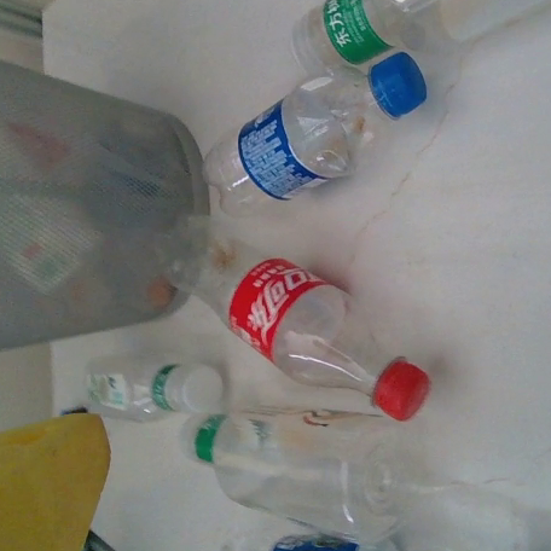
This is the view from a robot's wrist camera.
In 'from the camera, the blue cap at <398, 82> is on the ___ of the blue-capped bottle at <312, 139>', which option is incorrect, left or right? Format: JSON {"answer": "left"}
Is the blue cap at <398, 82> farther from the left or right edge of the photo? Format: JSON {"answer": "left"}
